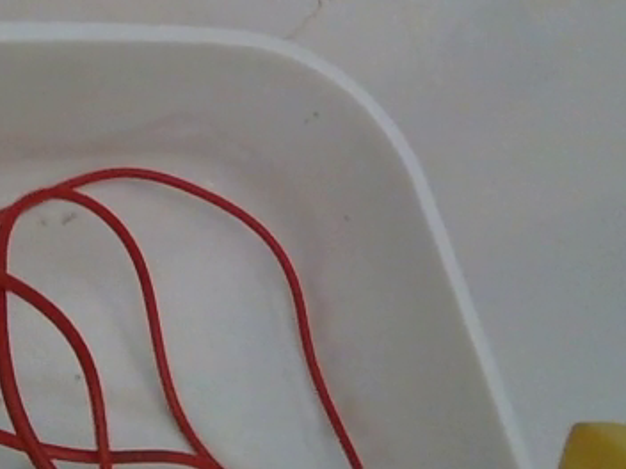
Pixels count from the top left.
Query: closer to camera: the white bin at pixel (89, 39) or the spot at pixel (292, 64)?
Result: The white bin at pixel (89, 39)
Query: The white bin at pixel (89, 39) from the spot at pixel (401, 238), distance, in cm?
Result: Around 10.0cm
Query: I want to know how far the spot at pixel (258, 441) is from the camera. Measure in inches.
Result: Around 8.4in
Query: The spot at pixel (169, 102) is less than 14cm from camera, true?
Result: No
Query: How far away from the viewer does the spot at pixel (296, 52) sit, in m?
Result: Around 0.190m
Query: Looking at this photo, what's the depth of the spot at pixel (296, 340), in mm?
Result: Around 230mm
